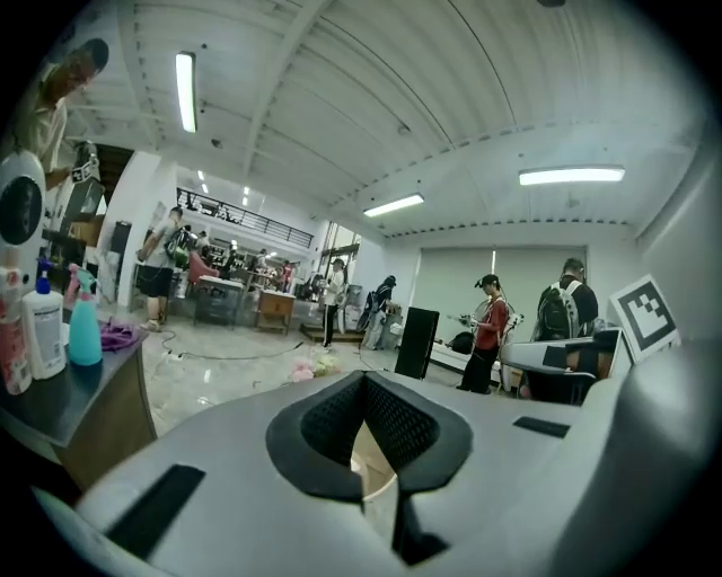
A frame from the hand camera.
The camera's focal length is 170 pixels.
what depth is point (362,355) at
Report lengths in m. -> 2.88 meters
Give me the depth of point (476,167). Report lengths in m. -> 1.58 meters
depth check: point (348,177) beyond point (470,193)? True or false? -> true
